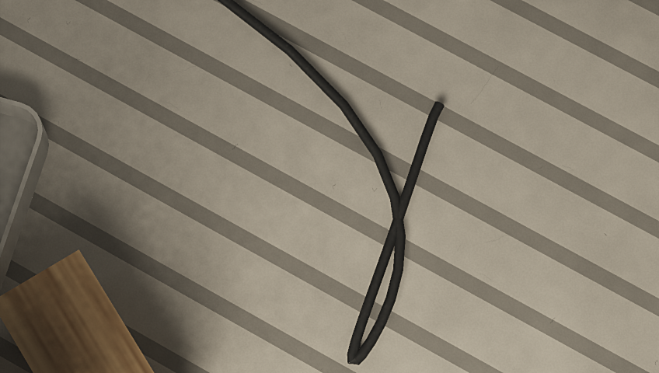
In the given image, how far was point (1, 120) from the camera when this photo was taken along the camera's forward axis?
39.64 inches

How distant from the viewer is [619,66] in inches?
40.10

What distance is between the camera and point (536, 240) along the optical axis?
0.99m

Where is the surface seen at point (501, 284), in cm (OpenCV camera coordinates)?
(8.7, 4.9, 98.4)

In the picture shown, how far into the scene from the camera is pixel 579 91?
101.4cm

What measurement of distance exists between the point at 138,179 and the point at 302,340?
0.12 metres

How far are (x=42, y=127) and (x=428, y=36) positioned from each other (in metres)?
0.21

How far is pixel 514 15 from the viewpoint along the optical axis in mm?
1027

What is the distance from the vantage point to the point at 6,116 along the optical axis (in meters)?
1.01

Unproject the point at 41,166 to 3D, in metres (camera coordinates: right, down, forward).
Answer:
(-0.148, -0.010, 0.999)

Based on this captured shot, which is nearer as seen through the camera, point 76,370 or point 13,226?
point 76,370

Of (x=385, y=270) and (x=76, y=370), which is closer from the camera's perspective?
(x=76, y=370)

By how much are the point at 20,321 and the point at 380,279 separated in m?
0.18

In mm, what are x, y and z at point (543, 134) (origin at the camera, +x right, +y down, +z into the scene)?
(111, -27, 1008)

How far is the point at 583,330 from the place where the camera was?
97.7cm

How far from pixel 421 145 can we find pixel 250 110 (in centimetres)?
9.1

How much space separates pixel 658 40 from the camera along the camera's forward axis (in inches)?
40.27

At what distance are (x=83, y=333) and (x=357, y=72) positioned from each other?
21.1cm

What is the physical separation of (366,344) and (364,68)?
149 millimetres

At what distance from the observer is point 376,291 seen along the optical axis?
978 mm

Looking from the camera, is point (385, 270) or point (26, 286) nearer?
point (26, 286)
